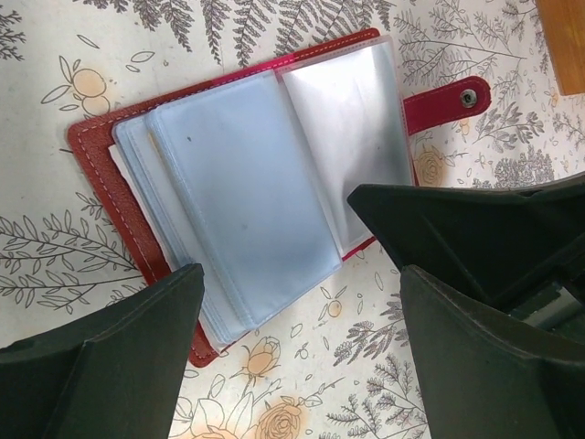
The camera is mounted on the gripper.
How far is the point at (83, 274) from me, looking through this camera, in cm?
14.1 cm.

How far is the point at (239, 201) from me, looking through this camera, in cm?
16.0 cm.

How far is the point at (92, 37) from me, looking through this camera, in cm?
13.9 cm.

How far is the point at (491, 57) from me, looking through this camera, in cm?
28.0 cm.

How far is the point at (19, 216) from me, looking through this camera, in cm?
13.0 cm.

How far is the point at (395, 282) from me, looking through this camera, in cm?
23.4 cm.

